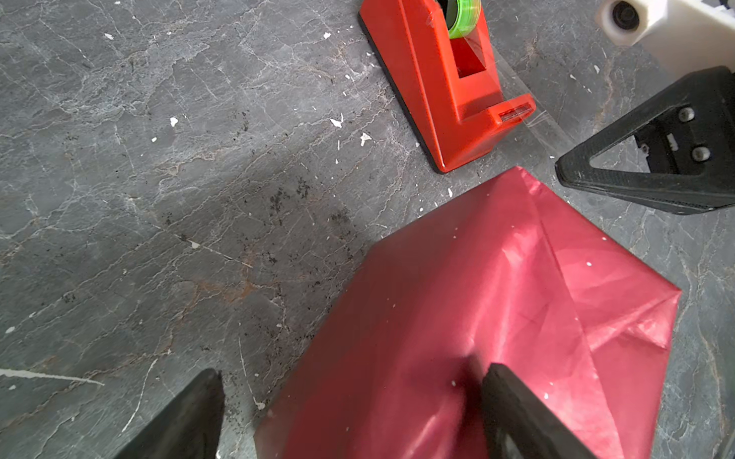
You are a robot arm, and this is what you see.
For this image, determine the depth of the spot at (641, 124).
19.0 centimetres

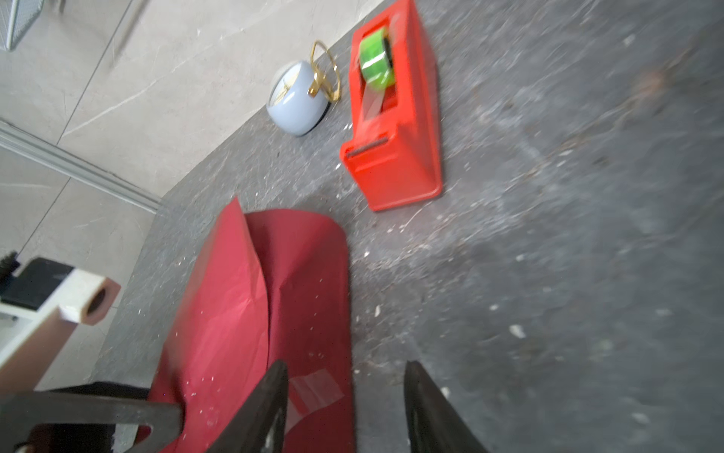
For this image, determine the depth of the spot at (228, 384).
13.7 centimetres

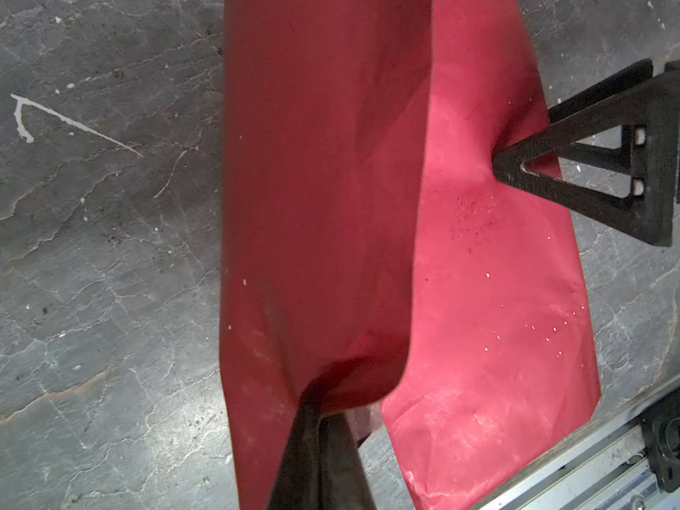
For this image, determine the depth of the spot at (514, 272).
21.3 centimetres

